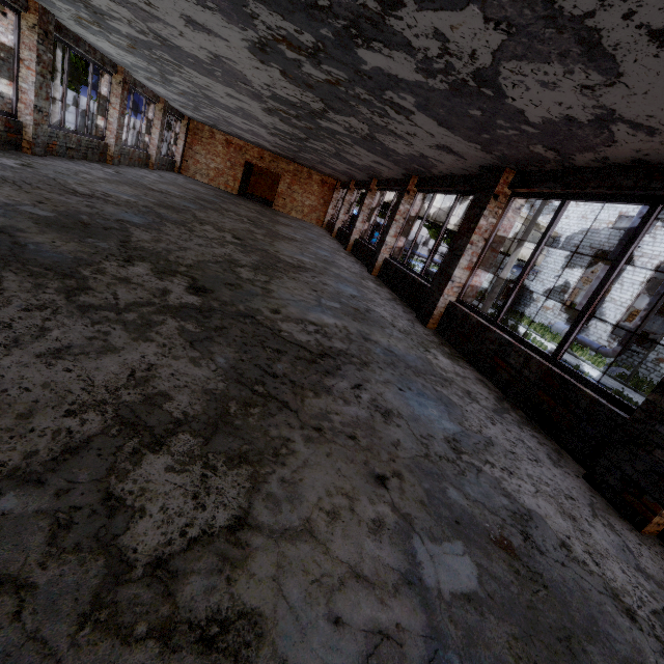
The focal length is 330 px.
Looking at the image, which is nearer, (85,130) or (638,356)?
(85,130)

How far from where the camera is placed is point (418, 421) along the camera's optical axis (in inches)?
125

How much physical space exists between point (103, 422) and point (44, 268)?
2.36m

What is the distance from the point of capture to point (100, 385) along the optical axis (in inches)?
83.4

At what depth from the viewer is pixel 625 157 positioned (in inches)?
151

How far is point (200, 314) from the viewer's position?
358 centimetres

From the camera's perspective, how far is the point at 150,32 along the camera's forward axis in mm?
6270

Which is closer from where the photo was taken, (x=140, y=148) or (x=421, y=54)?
(x=421, y=54)

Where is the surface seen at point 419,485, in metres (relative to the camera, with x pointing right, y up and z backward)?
(0.62, -1.09, -2.36)

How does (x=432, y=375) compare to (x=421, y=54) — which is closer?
(x=421, y=54)

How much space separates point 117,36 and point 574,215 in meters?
32.1

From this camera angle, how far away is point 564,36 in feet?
7.97

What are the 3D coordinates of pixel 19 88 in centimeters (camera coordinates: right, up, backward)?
(-740, 576, -786)

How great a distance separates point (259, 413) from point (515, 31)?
3520 mm

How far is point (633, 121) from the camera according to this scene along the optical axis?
3115mm

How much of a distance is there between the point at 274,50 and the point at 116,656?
20.7 feet

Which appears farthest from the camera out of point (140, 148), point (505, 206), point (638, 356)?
point (638, 356)

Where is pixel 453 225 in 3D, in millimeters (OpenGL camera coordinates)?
(9862, 8603, -26859)

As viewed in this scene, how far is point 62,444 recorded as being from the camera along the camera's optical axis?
5.46 ft

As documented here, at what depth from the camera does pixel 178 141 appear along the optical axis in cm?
1997

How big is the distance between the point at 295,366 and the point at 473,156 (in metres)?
5.28

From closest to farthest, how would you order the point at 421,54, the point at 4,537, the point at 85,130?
1. the point at 4,537
2. the point at 421,54
3. the point at 85,130

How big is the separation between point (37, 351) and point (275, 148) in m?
18.9
